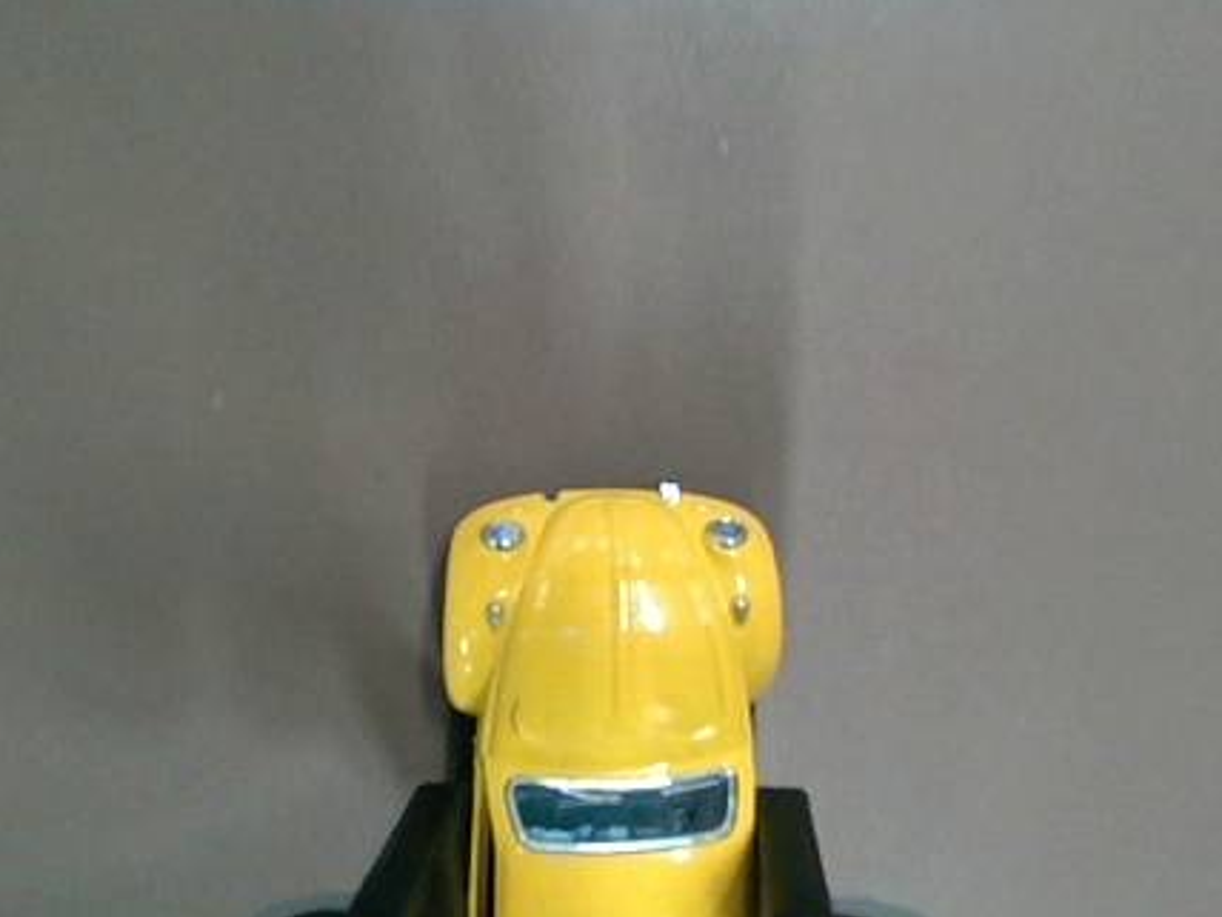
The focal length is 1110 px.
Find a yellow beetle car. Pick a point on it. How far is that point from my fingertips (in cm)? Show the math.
Where the fingertips would meet: at (616, 849), depth: about 16.4 cm
Yellow beetle car: at (615, 615), depth: about 14.3 cm
Forward = object depth - fingertip depth = 14.3 - 16.4 = -2.1 cm
Right of the fingertips: about 0.1 cm
Down from the fingertips: about -3.8 cm
Total distance = sqrt(forward^2 + right^2 + down^2) = sqrt((-2.1)^2 + 0.1^2 + (-3.8)^2) = 4.3 cm
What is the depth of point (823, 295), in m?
0.168
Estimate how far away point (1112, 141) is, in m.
0.172
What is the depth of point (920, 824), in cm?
18.3
